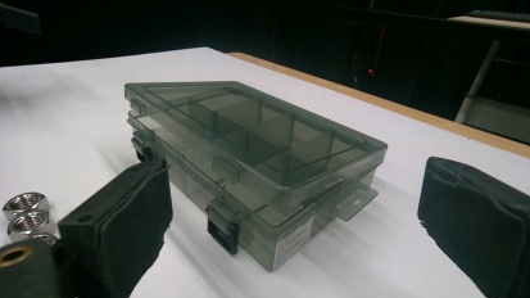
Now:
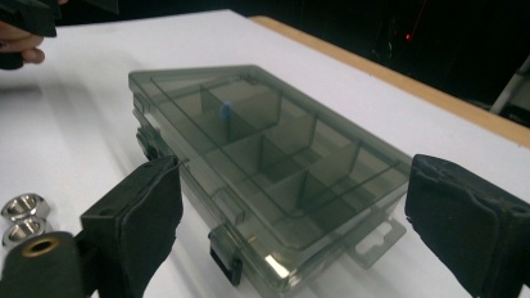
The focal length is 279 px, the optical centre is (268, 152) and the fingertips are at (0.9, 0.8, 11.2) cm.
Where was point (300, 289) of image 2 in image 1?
[292, 254]
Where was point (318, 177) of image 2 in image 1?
[300, 157]
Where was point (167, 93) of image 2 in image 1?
[160, 100]
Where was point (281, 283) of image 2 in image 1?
[277, 230]
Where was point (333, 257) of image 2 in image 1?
[317, 228]
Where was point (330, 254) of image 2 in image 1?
[315, 223]
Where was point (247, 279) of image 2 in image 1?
[243, 249]
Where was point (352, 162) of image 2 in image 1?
[329, 147]
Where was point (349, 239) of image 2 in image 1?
[330, 203]
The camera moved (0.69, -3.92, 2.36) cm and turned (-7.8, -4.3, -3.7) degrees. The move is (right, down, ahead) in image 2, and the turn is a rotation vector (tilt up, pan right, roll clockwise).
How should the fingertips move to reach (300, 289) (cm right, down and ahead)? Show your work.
Match in image 1: (292, 254)
Lens distortion: small
Without the rotation = (292, 254) rotated by (7.8, 4.3, 3.7) degrees = (307, 215)
Disparity in y = 215 - 289 = -74 px
Pixels from centre = 215 - 152 = 63 px
Depth = (focal length * move down - pixels from centre * move ahead) / disparity = (279 * (-3.92) - 63 * 2.36) / (-74) = (-1093.68 - 148.68) / (-74) = -1242.36 / (-74) = 16.8 cm
Right of the camera = (x - centre x) * depth / focal length = (300 - 268) * 16.8 / 279 = 1.9 cm
Down from the camera = (y - centre y) * depth / focal length = (289 - 152) * 16.8 / 279 = 8.2 cm
Offset = (right, down, depth) - fingertips = (1.9, 8.2, 16.8) - (0.9, 0.8, 11.2) = (1.0, 7.4, 5.6) cm
Between the fingers? no
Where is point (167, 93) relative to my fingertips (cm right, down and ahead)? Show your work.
Match in image 1: (160, 100)
Lens distortion: small
Without the rotation = (160, 100) rotated by (7.8, 4.3, 3.7) degrees = (185, 55)
Disparity in y = 55 - 93 = -38 px
Pixels from centre = 55 - 152 = -97 px
Depth = (focal length * move down - pixels from centre * move ahead) / disparity = (279 * (-3.92) - (-97) * 2.36) / (-38) = (-1093.68 - (-228.92)) / (-38) = -864.76 / (-38) = 22.8 cm
Right of the camera = (x - centre x) * depth / focal length = (167 - 268) * 22.8 / 279 = -8.3 cm
Down from the camera = (y - centre y) * depth / focal length = (93 - 152) * 22.8 / 279 = -4.8 cm
Offset = (right, down, depth) - fingertips = (-8.3, -4.8, 22.8) - (0.9, 0.8, 11.2) = (-9.2, -5.6, 11.6) cm
Between the fingers? no
